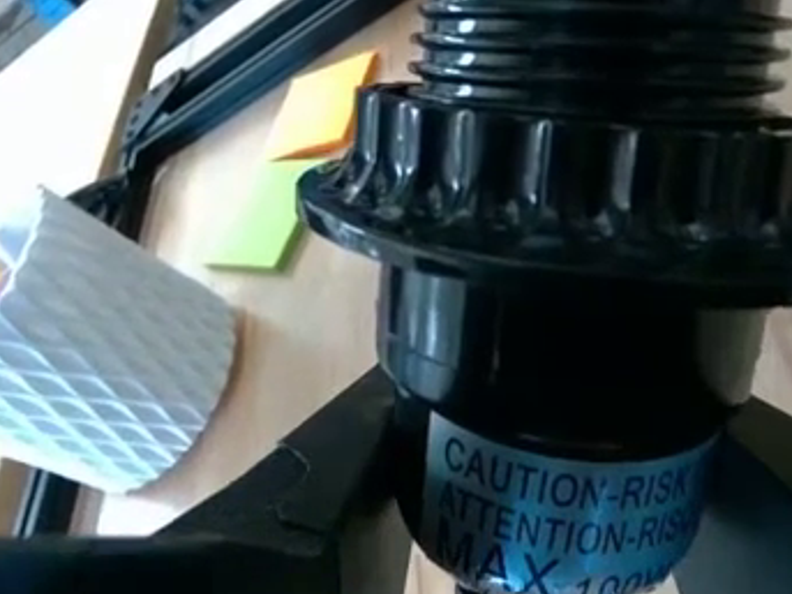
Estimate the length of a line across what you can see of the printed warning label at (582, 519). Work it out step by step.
Actual size: about 2.9 cm
Opposite edges: (421, 505), (695, 530)
Apparent size = sqrt((695 - 421)^2 + (530 - 505)^2) = 275 px
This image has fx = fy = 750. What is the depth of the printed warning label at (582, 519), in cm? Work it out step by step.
Distance = focal length * actual size / apparent size = 750 * 2.9 / 275 = 7.9 cm
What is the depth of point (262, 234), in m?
0.446
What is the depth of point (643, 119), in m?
0.067
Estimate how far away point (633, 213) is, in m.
0.063
